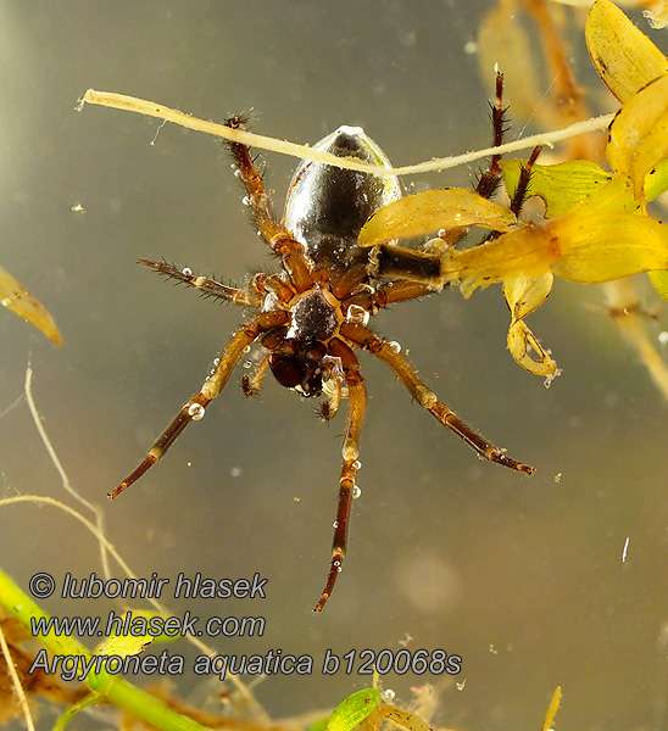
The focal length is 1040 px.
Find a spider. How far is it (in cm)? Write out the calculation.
Location: (326, 302)
Endpoints: (315, 609), (351, 127)
Span in pixels = √((351 − 315)² + (609 − 127)²) = 483 px
True span ≈ 2.7 cm
Distance = focal length × true span / span in pixels = 1040 × 2.7 / 483 = 5.8 cm
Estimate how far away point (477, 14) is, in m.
0.068
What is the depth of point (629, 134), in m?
0.040
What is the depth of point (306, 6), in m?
0.069
